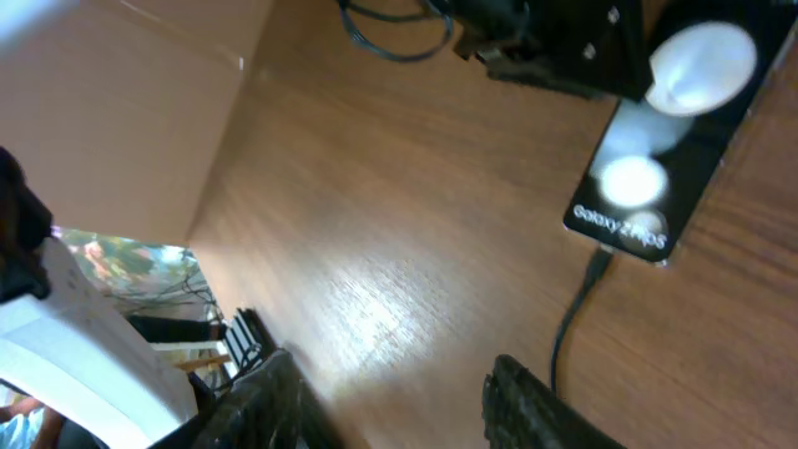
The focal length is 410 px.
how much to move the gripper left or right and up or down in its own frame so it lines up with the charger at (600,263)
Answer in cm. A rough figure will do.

14 right and 6 down

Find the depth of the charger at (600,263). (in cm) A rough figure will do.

27

